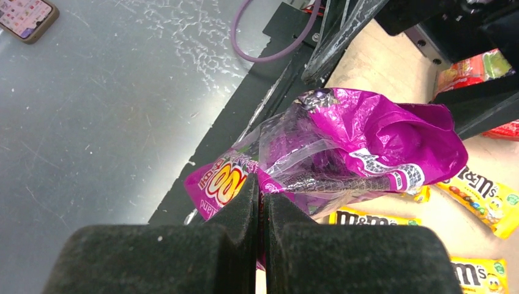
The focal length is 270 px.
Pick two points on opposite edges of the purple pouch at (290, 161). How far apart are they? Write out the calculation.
True span ≈ 16.9 cm
Edge pixels: (188, 192), (449, 114)
Apparent span = √((449 − 188)² + (192 − 114)²) = 272 px
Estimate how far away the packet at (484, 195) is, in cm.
36.9
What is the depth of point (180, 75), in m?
0.421
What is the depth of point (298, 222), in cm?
8.0
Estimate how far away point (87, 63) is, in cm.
43.1
